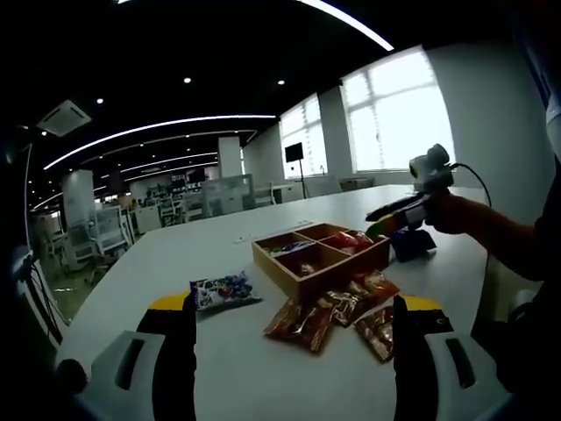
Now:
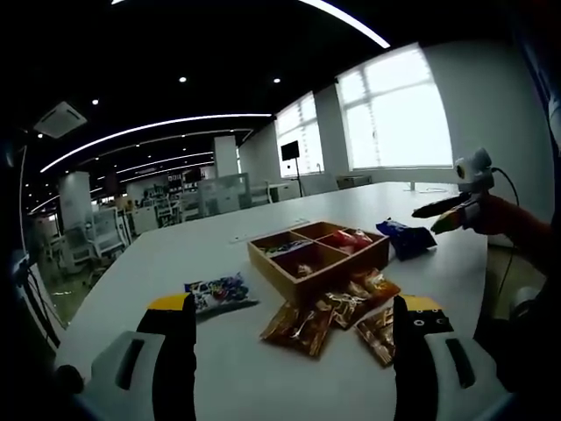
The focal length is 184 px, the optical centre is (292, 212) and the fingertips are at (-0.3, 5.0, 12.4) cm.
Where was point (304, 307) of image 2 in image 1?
[306, 304]
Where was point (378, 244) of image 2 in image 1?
[378, 245]
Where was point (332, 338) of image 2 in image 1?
[333, 335]
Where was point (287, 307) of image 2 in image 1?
[290, 304]
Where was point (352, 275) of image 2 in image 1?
[353, 275]
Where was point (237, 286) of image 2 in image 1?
[242, 284]
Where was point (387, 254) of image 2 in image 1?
[388, 255]
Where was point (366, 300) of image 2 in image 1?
[366, 299]
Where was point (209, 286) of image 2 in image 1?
[214, 283]
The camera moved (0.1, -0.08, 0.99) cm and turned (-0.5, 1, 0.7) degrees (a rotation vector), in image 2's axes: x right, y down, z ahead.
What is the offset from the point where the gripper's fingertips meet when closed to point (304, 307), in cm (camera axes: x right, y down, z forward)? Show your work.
Same point in image 1: (306, 304)
Lens distortion: small
With the camera's turn undone = (306, 304) rotated by (0.5, -1, -0.7) degrees = (304, 302)
Shift in y = 302 - 307 = -5 px, too small to triangulate
Depth by eye ≈ 20.5 cm
Right of the camera ≈ 1.5 cm
Down from the camera ≈ 11.7 cm
From the fingertips = (right, down, depth) - fingertips = (1.5, 11.7, 20.5) - (-0.3, 5.0, 12.4) = (1.8, 6.7, 8.1) cm
Between the fingers? no
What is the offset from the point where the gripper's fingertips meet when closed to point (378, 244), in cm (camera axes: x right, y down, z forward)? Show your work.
Same point in image 1: (378, 245)
Lens distortion: small
With the camera's turn undone = (378, 245) rotated by (0.5, -1, -0.7) degrees = (374, 242)
Shift in x = 374 - 378 = -4 px, too small to triangulate
Depth by eye ≈ 28.6 cm
Right of the camera ≈ 14.7 cm
Down from the camera ≈ 5.5 cm
From the fingertips = (right, down, depth) - fingertips = (14.7, 5.5, 28.6) - (-0.3, 5.0, 12.4) = (15.0, 0.5, 16.2) cm
Between the fingers? no
